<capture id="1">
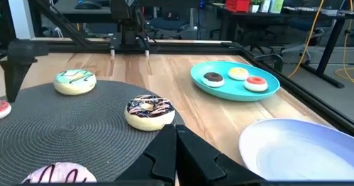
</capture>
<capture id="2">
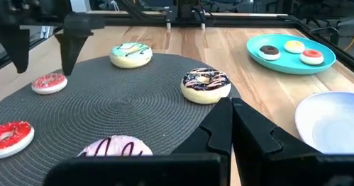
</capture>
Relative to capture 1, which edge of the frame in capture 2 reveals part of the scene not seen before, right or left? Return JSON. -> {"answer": "left"}
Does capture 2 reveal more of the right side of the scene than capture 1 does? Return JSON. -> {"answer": "no"}
